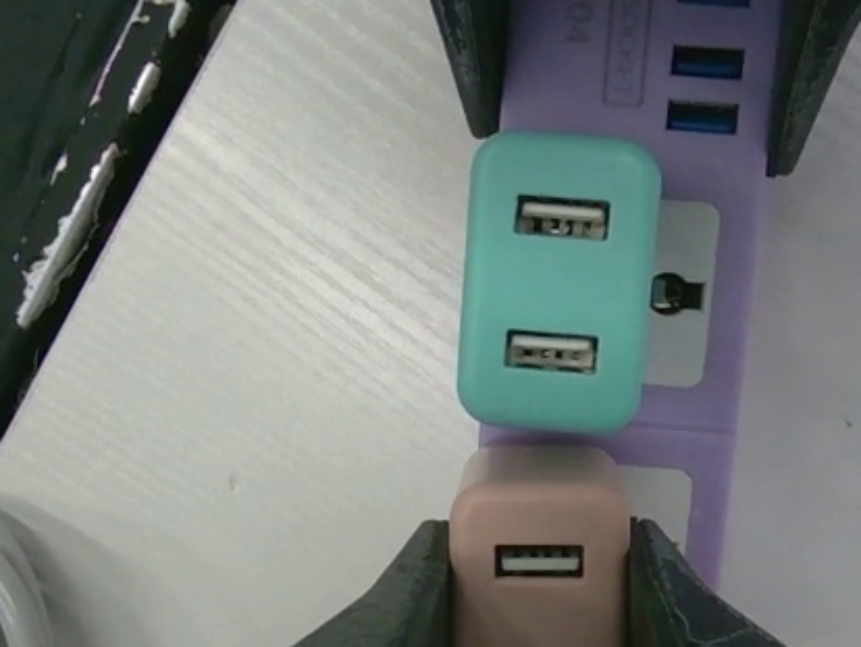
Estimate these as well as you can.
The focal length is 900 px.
### How big is the teal plug along its longest side? A rough figure will do.
4 centimeters

### Determine whether the teal plug is narrower than 5 centimeters.
yes

### Ranking the teal plug and the purple socket strip by distance from the camera, which comes out farther?
the purple socket strip

